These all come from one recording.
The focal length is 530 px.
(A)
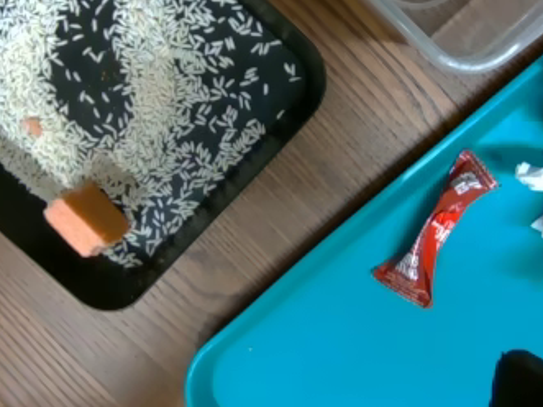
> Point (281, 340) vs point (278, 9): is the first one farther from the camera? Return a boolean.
true
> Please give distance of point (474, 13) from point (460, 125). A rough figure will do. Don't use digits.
six centimetres
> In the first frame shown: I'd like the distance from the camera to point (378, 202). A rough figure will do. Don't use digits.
twenty-nine centimetres
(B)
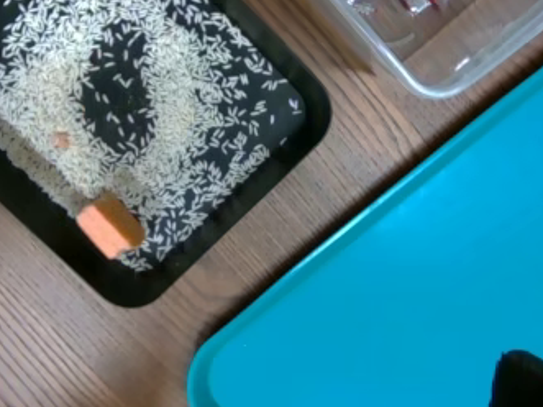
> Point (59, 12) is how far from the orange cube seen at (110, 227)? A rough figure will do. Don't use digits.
fourteen centimetres
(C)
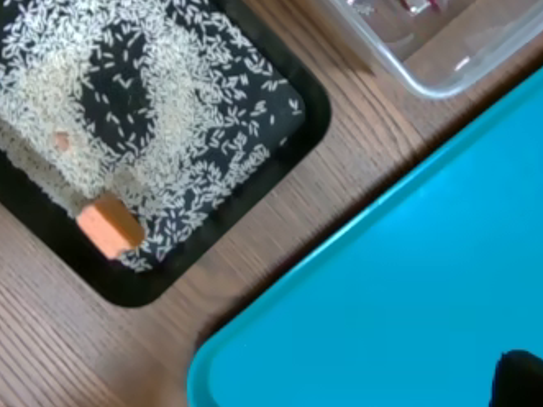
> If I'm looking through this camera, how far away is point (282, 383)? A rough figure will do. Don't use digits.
thirty-nine centimetres
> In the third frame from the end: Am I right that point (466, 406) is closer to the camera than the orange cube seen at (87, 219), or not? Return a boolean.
false
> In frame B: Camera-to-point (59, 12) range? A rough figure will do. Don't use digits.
thirty-three centimetres
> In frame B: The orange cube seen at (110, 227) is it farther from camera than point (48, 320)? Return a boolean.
false
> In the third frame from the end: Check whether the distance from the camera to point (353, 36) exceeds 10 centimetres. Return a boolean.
true
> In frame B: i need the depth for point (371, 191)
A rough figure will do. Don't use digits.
thirty-seven centimetres
